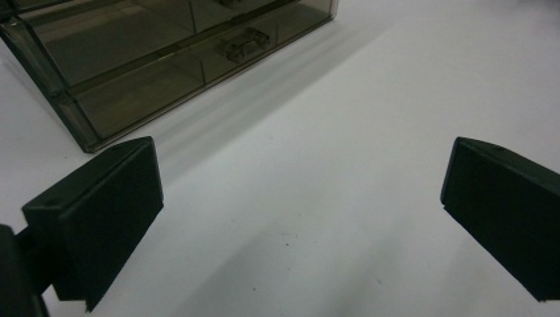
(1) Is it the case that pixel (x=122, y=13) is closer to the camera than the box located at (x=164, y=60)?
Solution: yes
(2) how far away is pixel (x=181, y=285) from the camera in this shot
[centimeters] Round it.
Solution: about 11 cm
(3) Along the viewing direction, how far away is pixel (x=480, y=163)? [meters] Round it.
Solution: about 0.07 m
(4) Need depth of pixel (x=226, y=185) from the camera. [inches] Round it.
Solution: about 6 in
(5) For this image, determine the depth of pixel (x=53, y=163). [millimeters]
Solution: about 151 mm
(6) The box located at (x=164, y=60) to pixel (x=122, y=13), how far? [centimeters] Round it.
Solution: about 3 cm
